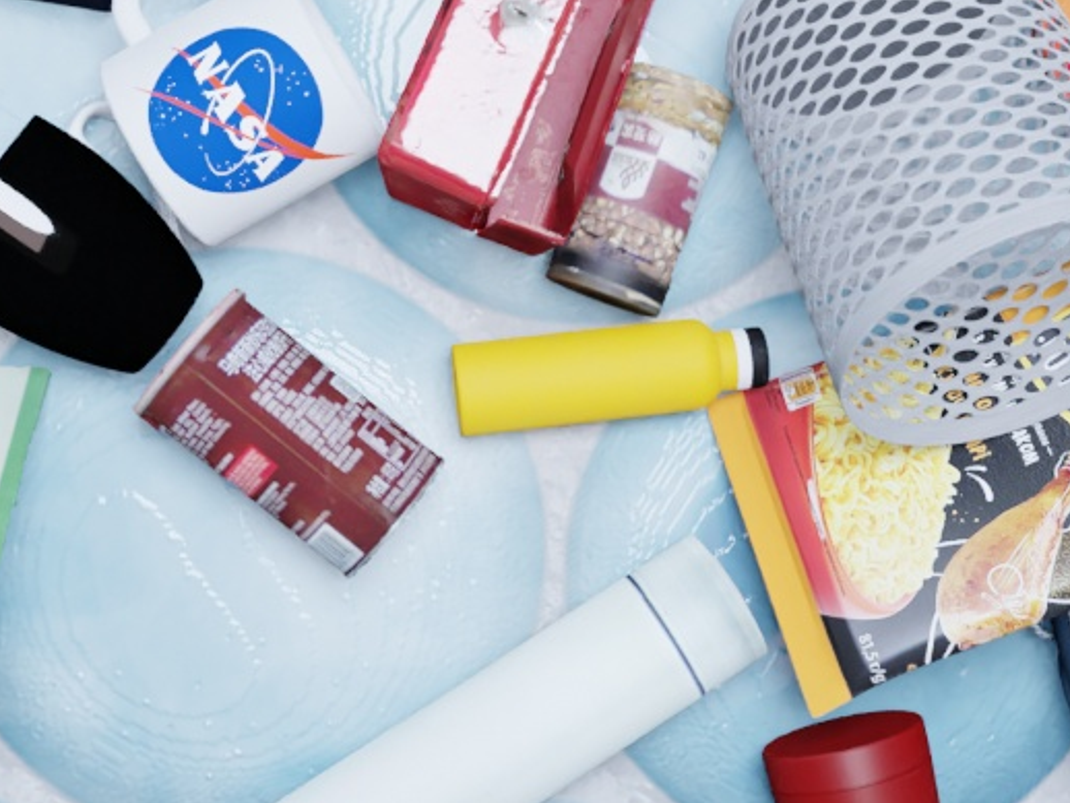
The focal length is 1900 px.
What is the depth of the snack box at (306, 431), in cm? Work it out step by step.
Edge pixels: (182, 347), (394, 523)
True size: about 12.2 cm
Size in pixels = sqrt((394 - 182)^2 + (523 - 347)^2) = 276 px
Depth = focal length * true size / size in pixels = 1900 * 12.2 / 276 = 84.0 cm
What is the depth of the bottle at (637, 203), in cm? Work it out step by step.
Edge pixels: (684, 74), (600, 299)
True size: about 11.0 cm
Size in pixels = sqrt((684 - 600)^2 + (299 - 74)^2) = 240 px
Depth = focal length * true size / size in pixels = 1900 * 11.0 / 240 = 87.1 cm
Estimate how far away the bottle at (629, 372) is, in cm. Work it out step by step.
Edge pixels: (453, 392), (770, 356)
True size: about 14.6 cm
Size in pixels = sqrt((770 - 453)^2 + (392 - 356)^2) = 319 px
Depth = focal length * true size / size in pixels = 1900 * 14.6 / 319 = 87.0 cm
